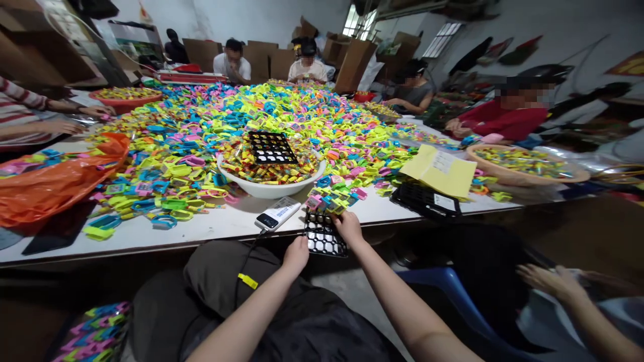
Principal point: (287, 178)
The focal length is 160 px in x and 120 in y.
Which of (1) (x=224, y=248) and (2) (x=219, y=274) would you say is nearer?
(2) (x=219, y=274)

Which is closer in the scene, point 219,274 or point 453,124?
point 219,274

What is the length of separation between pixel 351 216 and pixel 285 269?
9.54 inches

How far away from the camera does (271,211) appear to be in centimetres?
46.6

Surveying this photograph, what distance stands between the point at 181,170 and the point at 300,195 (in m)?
0.419

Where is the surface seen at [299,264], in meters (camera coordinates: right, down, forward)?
(0.026, 0.258, 0.353)

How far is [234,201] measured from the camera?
49.3 centimetres

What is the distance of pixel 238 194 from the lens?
52.4 centimetres

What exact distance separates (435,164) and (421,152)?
3.62 inches

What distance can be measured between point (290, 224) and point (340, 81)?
2.106 metres

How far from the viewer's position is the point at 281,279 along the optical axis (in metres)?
0.326

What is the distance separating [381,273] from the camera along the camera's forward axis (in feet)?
1.052

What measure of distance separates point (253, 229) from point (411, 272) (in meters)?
1.026

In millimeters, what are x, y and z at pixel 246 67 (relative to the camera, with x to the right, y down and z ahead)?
(-500, -1778, 1888)

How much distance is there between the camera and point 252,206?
0.508 m

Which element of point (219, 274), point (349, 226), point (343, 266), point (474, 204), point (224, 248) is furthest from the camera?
point (343, 266)

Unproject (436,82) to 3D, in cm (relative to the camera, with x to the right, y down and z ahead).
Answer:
(382.6, -330.3, 401.9)

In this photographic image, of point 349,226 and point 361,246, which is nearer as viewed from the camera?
point 361,246

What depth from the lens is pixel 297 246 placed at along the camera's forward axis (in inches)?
15.50

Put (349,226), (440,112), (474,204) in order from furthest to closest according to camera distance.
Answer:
(440,112)
(474,204)
(349,226)

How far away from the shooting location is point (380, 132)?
0.914 meters

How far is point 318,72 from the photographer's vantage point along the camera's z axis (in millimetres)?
2028

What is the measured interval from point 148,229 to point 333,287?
2.977ft
